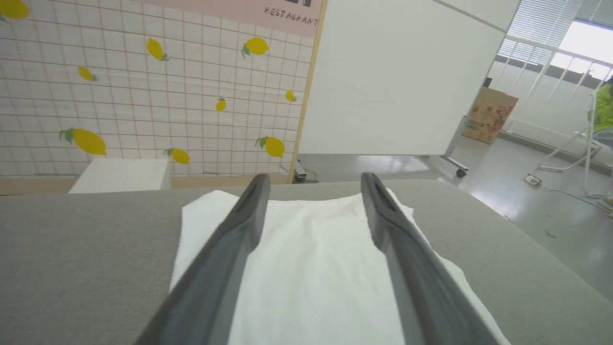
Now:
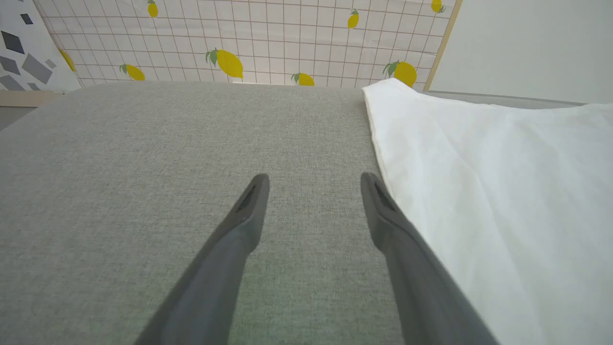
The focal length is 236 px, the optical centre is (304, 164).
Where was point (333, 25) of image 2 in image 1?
[202, 108]
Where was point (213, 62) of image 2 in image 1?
[69, 141]
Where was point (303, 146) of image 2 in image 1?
[110, 281]
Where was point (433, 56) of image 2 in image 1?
[294, 132]
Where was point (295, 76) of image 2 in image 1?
[167, 151]
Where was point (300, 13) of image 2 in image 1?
[168, 98]
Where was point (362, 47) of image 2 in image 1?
[232, 126]
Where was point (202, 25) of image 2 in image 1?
[54, 105]
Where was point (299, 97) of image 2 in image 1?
[127, 215]
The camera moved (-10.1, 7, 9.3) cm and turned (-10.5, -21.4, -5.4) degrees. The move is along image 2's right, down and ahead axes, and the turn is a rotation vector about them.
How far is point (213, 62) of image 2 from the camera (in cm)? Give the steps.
In image 1: (69, 141)
Lens distortion: too large to triangulate
Depth by eye ≈ 78.4 cm
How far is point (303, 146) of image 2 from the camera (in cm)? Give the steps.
In image 1: (110, 281)
Lens distortion: too large to triangulate
Depth by eye ≈ 20.7 cm
